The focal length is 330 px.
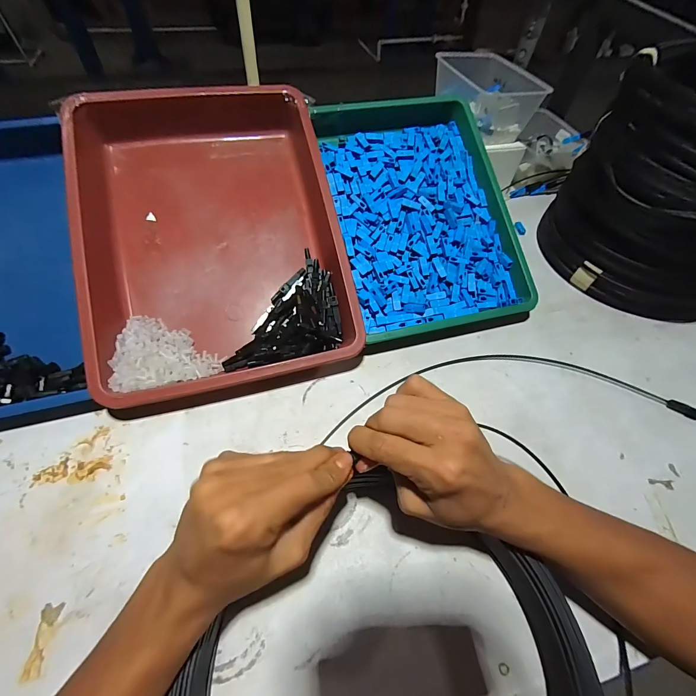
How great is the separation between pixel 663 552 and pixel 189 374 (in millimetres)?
415

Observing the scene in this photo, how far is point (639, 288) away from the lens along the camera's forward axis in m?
0.401

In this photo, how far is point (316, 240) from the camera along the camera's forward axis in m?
0.409

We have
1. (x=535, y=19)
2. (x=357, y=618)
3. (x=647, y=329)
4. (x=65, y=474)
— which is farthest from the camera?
(x=535, y=19)

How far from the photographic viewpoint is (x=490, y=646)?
0.784 feet

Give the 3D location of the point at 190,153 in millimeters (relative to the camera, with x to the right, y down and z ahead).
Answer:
(-197, -244, 415)

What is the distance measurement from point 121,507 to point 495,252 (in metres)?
0.490

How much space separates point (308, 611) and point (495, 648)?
0.138 metres

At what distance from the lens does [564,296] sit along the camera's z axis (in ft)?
1.505

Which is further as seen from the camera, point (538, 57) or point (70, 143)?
point (538, 57)

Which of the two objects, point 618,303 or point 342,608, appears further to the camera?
point 618,303

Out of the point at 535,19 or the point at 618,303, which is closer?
the point at 618,303

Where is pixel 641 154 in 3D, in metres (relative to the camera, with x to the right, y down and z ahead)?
(0.302, -0.199, 0.341)

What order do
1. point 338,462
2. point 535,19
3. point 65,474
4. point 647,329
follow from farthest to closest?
point 535,19 → point 647,329 → point 65,474 → point 338,462

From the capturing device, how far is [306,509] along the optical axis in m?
0.208

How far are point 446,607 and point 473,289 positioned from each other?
1.077 feet

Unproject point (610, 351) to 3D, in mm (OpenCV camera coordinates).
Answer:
(328, 4, 414)

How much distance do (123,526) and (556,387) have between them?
44.3 centimetres

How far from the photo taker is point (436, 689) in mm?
226

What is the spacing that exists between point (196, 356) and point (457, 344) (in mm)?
304

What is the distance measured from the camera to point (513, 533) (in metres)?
0.216

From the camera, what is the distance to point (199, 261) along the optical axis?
39.4 cm

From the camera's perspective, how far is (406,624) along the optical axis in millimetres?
245
